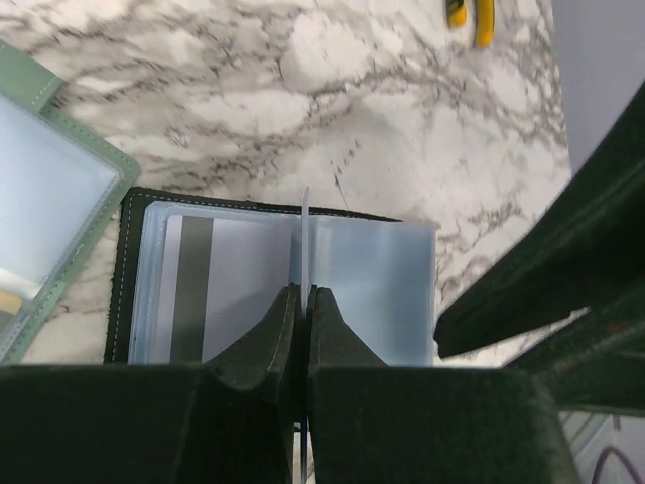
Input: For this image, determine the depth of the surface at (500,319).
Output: I'd say 12.5 cm.
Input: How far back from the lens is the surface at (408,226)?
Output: The surface at (408,226) sits about 19.6 cm away.
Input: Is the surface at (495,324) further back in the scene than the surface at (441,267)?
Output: No.
